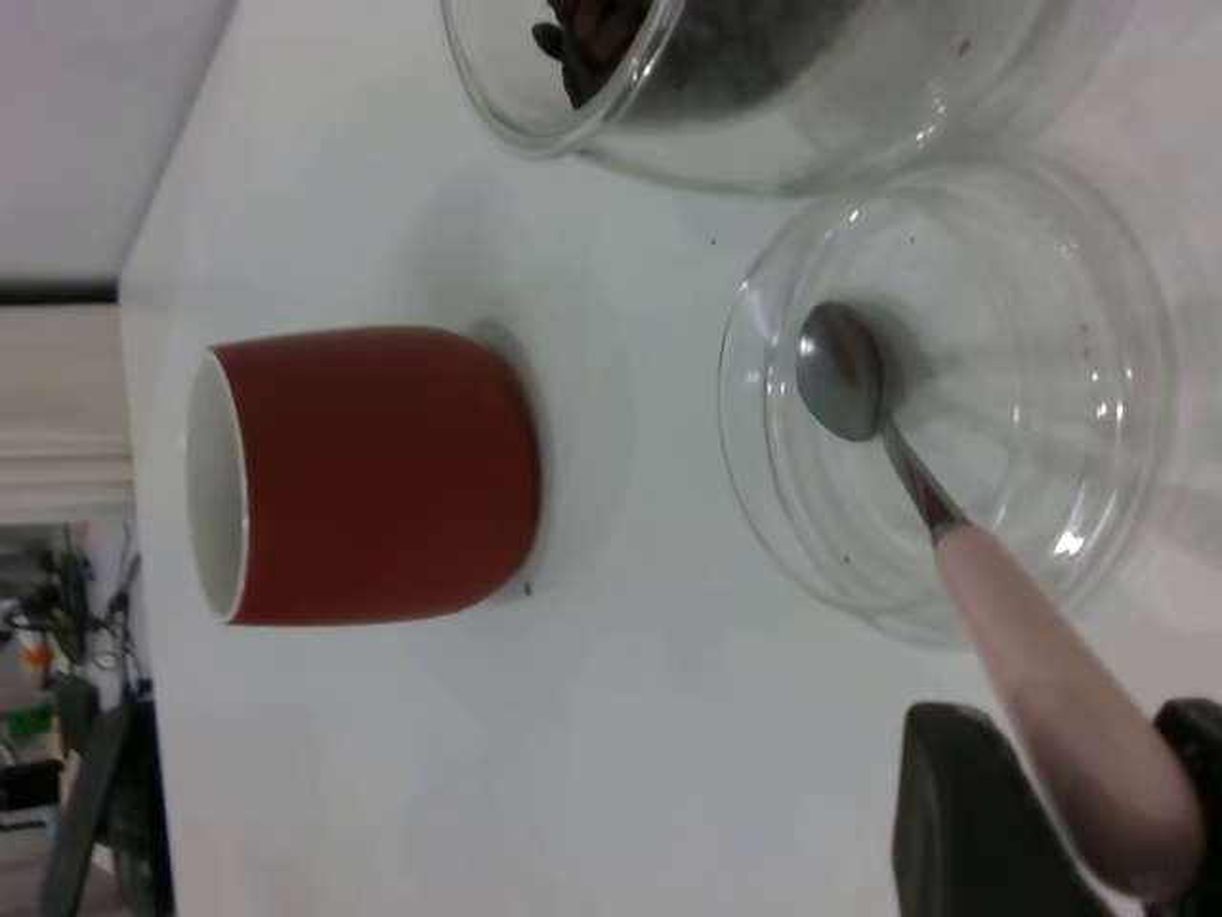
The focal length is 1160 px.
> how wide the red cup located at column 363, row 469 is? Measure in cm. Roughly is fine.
11 centimeters
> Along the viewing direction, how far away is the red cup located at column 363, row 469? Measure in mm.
315 millimeters
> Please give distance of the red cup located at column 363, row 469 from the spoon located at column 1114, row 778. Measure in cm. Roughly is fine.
24 centimeters
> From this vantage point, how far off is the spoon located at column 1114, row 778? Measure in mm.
107 millimeters
